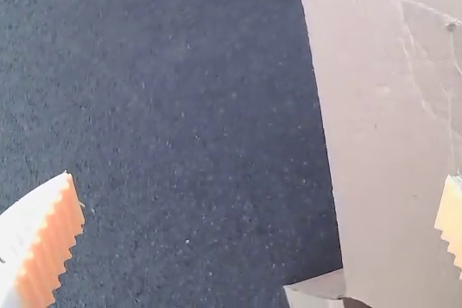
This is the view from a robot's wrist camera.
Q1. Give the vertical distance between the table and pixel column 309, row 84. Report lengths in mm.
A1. 0

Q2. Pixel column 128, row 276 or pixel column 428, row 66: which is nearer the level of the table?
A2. pixel column 128, row 276

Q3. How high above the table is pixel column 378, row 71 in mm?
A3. 114

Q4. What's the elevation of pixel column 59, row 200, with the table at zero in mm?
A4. 145

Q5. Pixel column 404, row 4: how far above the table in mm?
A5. 121

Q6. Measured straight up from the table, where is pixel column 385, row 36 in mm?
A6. 117

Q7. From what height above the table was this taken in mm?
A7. 265

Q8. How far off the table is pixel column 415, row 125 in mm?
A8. 113

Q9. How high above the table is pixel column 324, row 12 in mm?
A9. 112

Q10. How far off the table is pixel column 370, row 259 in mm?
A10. 89

